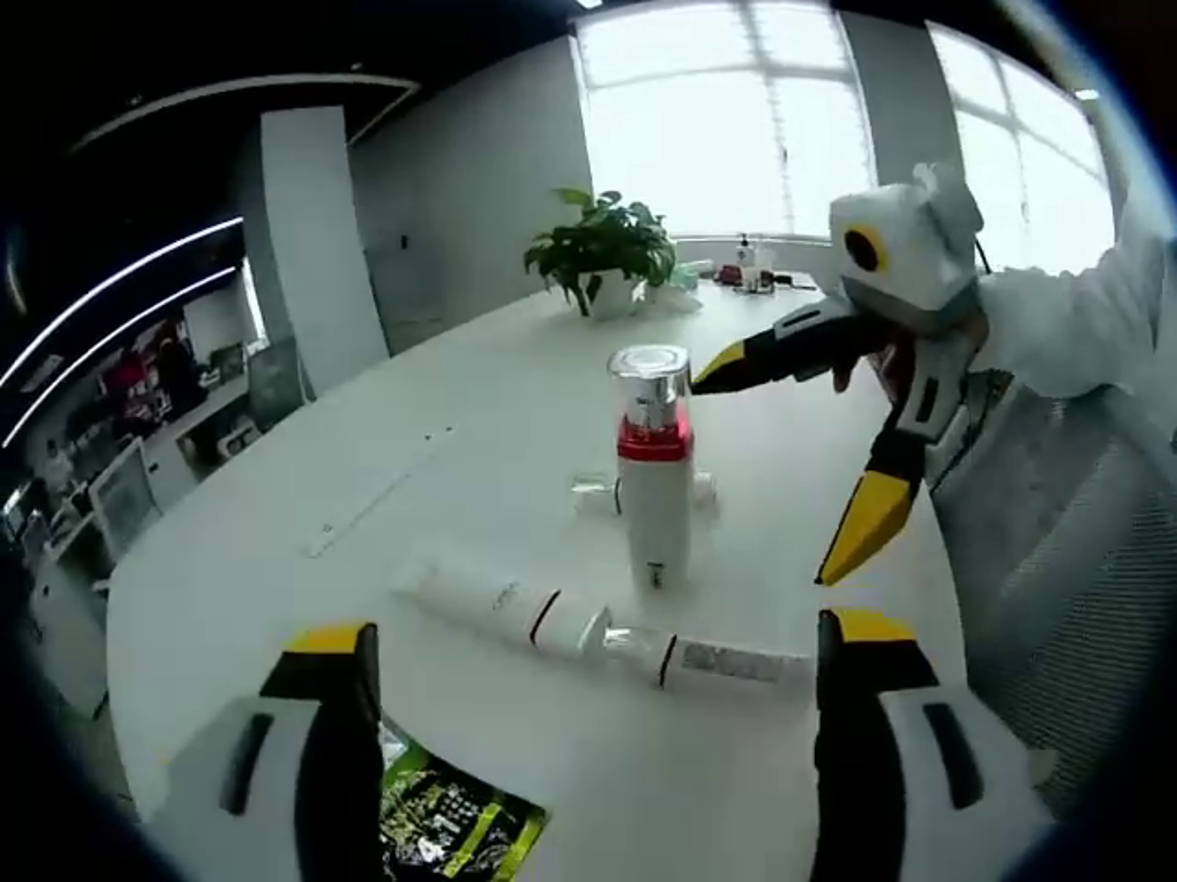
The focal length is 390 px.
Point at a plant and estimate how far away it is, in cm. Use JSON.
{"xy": [615, 237], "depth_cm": 83.5}
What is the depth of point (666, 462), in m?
0.187
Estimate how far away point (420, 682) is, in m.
0.203
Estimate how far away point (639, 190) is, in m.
2.064
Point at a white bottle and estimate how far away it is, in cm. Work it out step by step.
Position in the image: (655, 436)
Edge pixels: (618, 469), (692, 465)
Apparent size = √((692 − 618)² + (469 − 465)²) = 74 px
Physical size ≈ 3.7 cm
Depth = focal length × physical size / apparent size = 390 × 3.7 / 74 = 19.5 cm
